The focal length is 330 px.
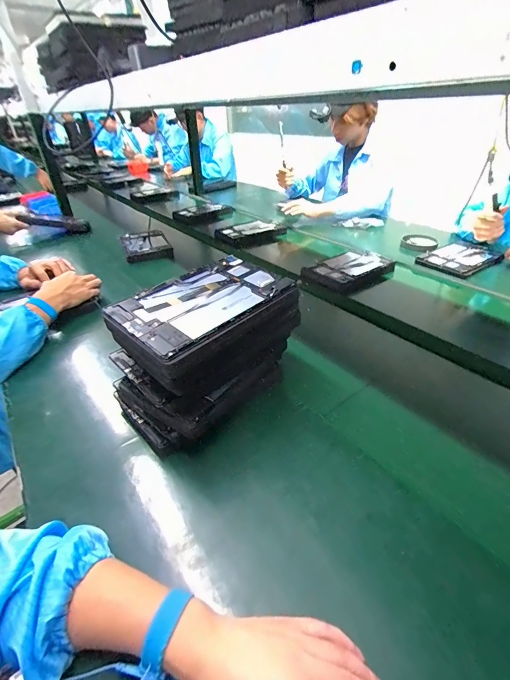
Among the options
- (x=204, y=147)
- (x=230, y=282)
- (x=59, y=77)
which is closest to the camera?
(x=230, y=282)

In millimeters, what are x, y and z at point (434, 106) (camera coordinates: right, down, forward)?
(747, -974, 1375)

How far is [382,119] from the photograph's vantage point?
146.9 cm

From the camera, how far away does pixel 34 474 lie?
1.509ft

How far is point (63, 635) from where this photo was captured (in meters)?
0.275

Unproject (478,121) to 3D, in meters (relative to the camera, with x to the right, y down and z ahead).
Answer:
(0.906, -0.884, 1.333)

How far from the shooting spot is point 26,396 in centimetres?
60.5

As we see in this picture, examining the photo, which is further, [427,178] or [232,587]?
[427,178]

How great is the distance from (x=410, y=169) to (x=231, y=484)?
1662 mm

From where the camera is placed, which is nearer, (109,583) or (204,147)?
(109,583)

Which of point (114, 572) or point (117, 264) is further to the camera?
point (117, 264)

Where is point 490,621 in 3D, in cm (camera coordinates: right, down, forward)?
(21.7, 25.9, 30.3)

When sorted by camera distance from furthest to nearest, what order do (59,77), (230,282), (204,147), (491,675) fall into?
(204,147) → (59,77) → (230,282) → (491,675)

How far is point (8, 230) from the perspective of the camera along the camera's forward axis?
59.22 inches

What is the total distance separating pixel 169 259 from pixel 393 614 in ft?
3.759

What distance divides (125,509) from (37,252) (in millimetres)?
1376

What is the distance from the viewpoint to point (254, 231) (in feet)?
4.286

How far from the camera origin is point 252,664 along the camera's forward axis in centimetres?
24.8

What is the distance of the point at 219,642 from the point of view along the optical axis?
26.3 centimetres

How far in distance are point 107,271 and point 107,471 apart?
2.778ft

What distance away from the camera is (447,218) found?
1.535 meters

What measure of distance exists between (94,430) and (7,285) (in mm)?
775

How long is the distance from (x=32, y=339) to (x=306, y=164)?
1589mm
